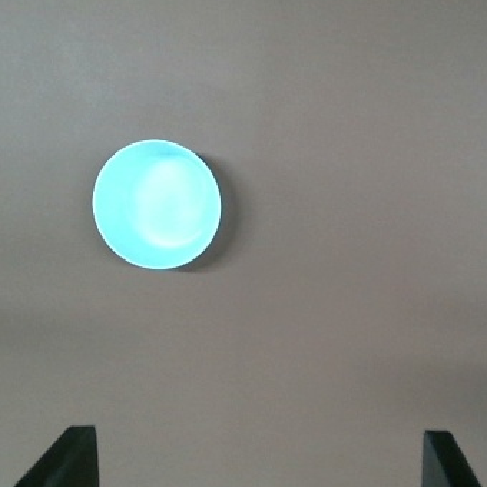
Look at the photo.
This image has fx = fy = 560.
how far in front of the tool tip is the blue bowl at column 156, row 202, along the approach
0.396 m
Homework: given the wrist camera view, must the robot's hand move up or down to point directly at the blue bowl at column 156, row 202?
up
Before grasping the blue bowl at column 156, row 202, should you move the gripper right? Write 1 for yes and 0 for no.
0
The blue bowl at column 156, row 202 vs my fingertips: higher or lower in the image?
higher
